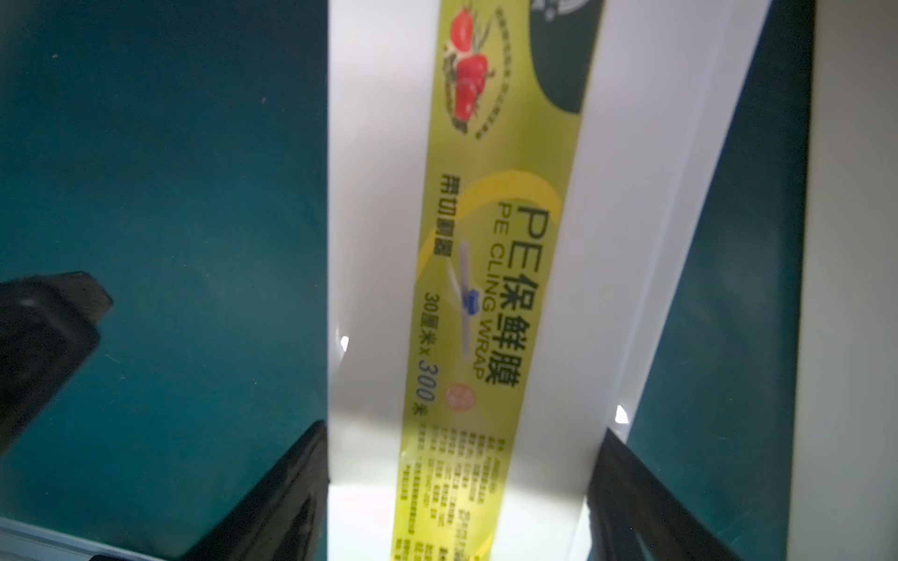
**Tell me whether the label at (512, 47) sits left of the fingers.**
no

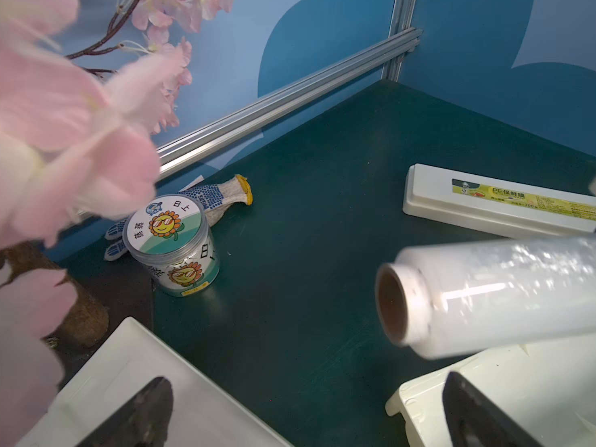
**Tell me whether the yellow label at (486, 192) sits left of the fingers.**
no

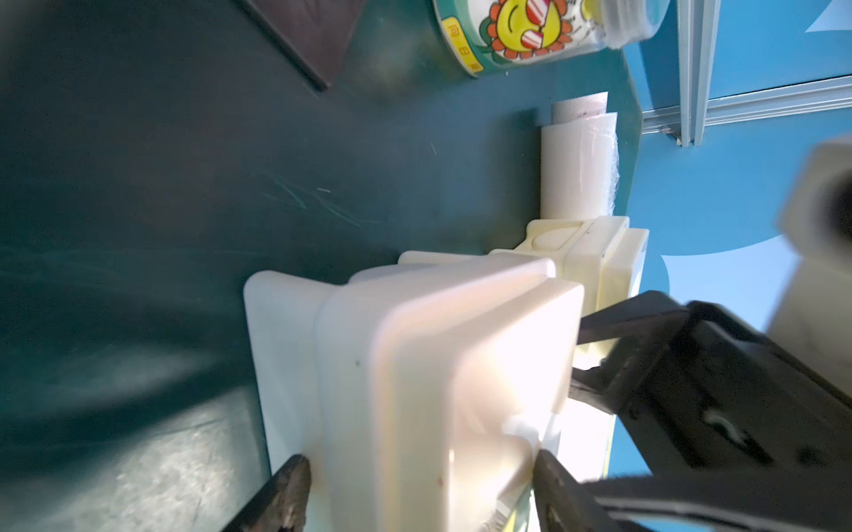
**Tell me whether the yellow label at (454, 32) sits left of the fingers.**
no

